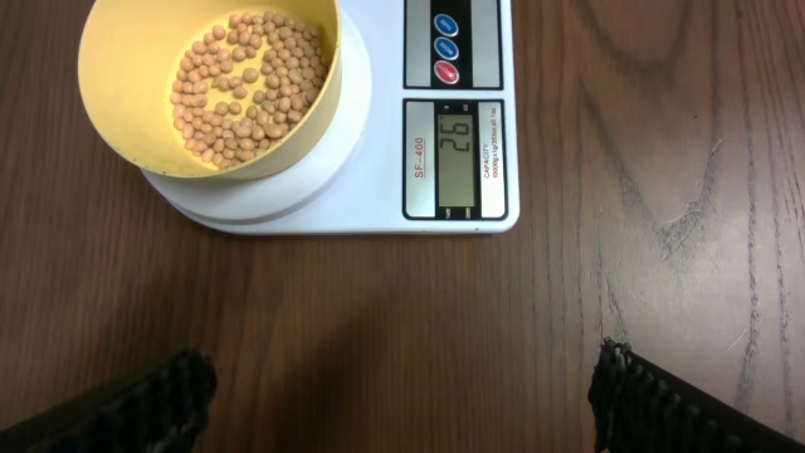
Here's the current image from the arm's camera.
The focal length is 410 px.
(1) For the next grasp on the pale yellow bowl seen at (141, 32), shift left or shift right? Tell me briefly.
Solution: Left, I think.
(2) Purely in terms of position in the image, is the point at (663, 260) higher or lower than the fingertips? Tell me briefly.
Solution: The point at (663, 260) is higher in the image.
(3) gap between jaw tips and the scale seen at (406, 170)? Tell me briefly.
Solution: 139 mm from the fingertips.
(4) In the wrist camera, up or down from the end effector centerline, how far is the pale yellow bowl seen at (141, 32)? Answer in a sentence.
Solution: Go 71 mm up.
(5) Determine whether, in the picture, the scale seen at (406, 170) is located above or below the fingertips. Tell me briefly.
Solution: In the picture, the scale seen at (406, 170) is above the fingertips.
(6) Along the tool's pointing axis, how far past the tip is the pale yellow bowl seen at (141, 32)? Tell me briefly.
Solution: About 150 mm, forward only.
